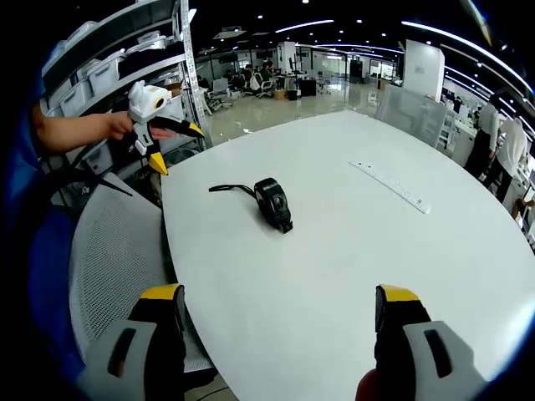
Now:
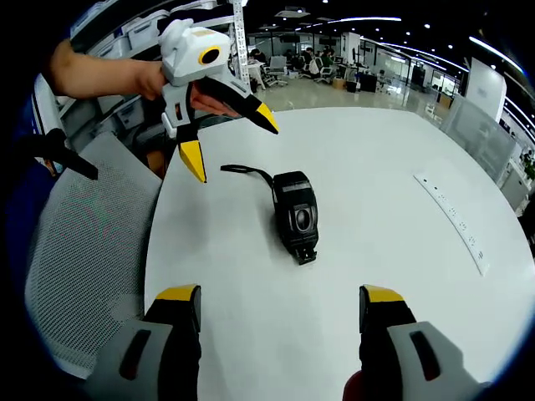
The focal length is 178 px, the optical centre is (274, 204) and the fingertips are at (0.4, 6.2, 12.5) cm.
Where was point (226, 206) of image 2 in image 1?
[222, 214]
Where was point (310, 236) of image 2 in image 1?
[285, 213]
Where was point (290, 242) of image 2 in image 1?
[274, 220]
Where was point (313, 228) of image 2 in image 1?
[286, 207]
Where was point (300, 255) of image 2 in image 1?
[282, 227]
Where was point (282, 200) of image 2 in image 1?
[264, 195]
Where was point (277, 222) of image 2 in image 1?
[262, 212]
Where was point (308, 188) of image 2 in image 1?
[277, 185]
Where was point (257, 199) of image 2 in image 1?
[244, 203]
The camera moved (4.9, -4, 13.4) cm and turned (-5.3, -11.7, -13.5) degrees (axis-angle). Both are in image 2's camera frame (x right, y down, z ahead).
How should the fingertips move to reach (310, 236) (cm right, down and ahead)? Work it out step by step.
In image 1: (285, 213)
Lens distortion: small
Corrected for the turn = (285, 213) rotated by (5.3, 11.7, 13.5) degrees = (322, 203)
Disparity in y = 203 − 236 = -33 px
Pixels from centre = 203 − 204 = -1 px
Depth = (focal length × move down − pixels from centre × move ahead) ÷ disparity = (178 × (-4) − (-1) × 13.4) ÷ (-33) = (-712 − (-13.4)) ÷ (-33) = -698.6 ÷ (-33) = 21.2 cm
Right of the camera ≈ 4.4 cm
Down from the camera ≈ 4.0 cm
From the fingertips = (right, down, depth) − fingertips = (4.4, 4.0, 21.2) − (0.4, 6.2, 12.5) = (4.0, -2.2, 8.7) cm
Between the fingers? no
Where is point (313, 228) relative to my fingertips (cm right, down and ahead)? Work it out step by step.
In image 1: (286, 207)
Lens distortion: small
Corrected for the turn = (286, 207) rotated by (5.3, 11.7, 13.5) degrees = (324, 198)
Disparity in y = 198 − 228 = -30 px
Pixels from centre = 198 − 204 = -6 px
Depth = (focal length × move down − pixels from centre × move ahead) ÷ disparity = (178 × (-4) − (-6) × 13.4) ÷ (-30) = (-712 − (-80.4)) ÷ (-30) = -631.6 ÷ (-30) = 21.1 cm
Right of the camera ≈ 4.8 cm
Down from the camera ≈ 2.9 cm
From the fingertips = (right, down, depth) − fingertips = (4.8, 2.9, 21.1) − (0.4, 6.2, 12.5) = (4.4, -3.3, 8.6) cm
Between the fingers? no
